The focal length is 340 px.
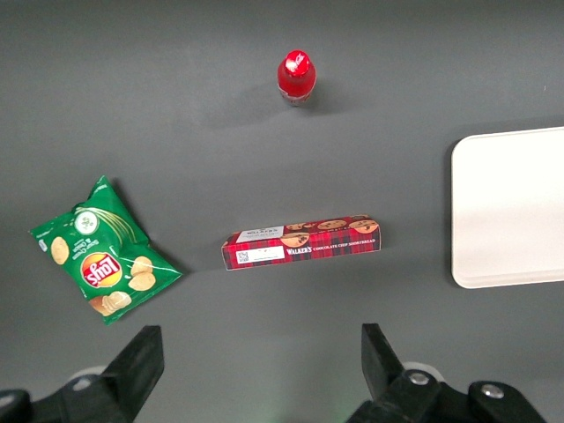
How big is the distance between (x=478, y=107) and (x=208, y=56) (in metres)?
0.440

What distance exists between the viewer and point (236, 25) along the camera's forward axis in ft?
1.735

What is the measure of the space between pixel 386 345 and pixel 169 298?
1.837 feet

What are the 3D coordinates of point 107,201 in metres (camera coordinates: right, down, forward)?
(-0.276, -0.023, 0.532)

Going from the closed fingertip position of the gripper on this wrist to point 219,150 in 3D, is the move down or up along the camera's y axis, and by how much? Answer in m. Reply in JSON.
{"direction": "up", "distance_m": 0.162}

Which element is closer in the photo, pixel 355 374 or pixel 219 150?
pixel 219 150

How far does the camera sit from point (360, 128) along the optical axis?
562 millimetres

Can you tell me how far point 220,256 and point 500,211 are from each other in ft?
1.599

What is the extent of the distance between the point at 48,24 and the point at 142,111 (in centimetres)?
18.5

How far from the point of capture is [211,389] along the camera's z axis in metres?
0.657

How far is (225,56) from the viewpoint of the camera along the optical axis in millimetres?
538

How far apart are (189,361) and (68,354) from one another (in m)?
0.230

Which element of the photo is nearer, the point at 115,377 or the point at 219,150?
the point at 115,377

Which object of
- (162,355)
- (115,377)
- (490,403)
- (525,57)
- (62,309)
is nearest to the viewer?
(490,403)

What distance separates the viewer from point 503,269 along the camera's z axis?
0.598 meters

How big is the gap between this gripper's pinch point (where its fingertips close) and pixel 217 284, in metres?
0.468

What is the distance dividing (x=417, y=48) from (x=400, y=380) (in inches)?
22.29

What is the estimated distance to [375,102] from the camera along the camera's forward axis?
55.5cm

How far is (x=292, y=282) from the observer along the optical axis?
2.007 feet

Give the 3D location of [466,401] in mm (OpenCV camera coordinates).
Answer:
(53, 54, 99)

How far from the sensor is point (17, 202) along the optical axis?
0.583m

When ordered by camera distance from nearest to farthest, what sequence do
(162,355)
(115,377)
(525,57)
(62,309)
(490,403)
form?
(490,403), (115,377), (162,355), (525,57), (62,309)

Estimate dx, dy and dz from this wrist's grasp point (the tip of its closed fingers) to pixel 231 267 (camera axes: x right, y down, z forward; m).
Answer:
(-0.069, 0.026, 0.357)

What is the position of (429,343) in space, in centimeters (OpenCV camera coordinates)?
(27.1, 23.7, 63.4)

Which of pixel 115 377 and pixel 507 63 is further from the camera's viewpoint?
pixel 507 63

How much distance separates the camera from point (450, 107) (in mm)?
549

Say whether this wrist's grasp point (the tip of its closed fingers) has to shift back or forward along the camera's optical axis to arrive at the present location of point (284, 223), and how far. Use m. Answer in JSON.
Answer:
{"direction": "forward", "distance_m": 0.426}
